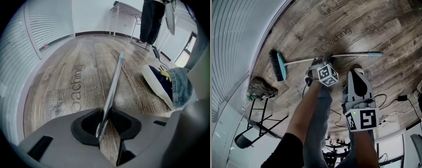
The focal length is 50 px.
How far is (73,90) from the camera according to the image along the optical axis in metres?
0.126

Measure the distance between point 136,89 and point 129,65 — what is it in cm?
12.2

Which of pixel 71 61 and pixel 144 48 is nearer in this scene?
pixel 71 61

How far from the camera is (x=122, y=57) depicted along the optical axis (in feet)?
0.793

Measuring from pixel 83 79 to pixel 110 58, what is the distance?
0.542ft

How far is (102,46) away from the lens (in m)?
0.336

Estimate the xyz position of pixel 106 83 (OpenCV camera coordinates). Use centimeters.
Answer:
(0.3, -0.1, 14.8)

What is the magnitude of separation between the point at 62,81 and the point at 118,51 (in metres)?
0.356

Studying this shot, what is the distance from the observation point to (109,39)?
56.1 centimetres

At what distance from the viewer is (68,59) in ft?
0.700

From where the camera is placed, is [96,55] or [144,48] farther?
[144,48]

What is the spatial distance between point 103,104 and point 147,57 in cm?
50.0

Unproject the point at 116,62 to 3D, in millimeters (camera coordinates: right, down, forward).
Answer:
(52, -100, 216)

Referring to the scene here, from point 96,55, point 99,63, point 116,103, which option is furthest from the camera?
point 96,55

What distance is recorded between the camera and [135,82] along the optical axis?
0.160m

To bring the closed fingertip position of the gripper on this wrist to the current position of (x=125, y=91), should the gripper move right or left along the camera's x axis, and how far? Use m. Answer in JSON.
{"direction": "right", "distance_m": 0.050}

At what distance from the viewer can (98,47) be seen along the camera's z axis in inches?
12.44

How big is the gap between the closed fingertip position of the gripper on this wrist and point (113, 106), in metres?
0.018

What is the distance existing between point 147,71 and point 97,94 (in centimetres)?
18.2

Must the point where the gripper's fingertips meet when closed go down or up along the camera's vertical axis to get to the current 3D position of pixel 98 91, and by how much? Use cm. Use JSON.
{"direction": "up", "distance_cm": 3.3}

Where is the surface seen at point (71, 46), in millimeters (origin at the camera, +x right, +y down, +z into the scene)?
(-325, -349, 347)

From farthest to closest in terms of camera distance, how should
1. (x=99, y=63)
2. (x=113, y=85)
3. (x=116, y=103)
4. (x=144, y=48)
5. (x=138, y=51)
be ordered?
(x=144, y=48) → (x=138, y=51) → (x=99, y=63) → (x=113, y=85) → (x=116, y=103)

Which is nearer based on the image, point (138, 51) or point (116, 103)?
point (116, 103)

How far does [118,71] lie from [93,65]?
98mm

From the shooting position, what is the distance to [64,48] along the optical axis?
0.332 metres

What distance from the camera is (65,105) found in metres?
0.101

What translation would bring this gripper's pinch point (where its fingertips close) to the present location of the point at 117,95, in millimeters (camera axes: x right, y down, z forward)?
(25, -22, 20)
